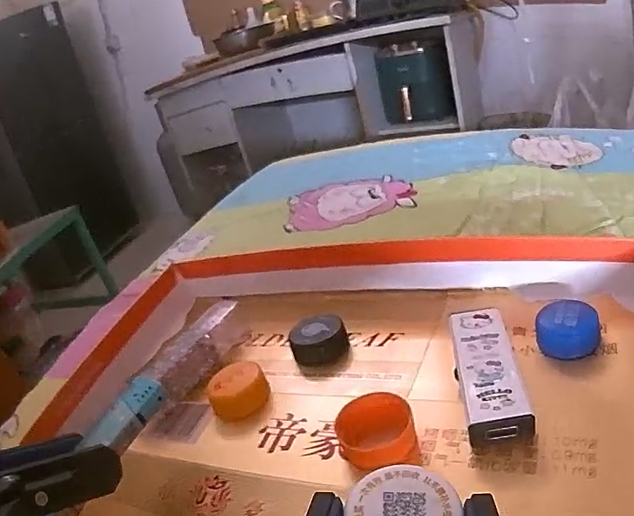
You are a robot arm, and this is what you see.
Query: Estimate the distance from the camera to the point at 244,407. [m]
Result: ~0.224 m
Query: Compare the point at 172,86 with the point at 265,214: which one is closer to the camera?
Result: the point at 265,214
Query: Is there an open orange cap in view?
Result: yes
Query: Find the white rectangular lighter. Give the pixel, then the depth in m.
Result: 491,381, 0.180 m
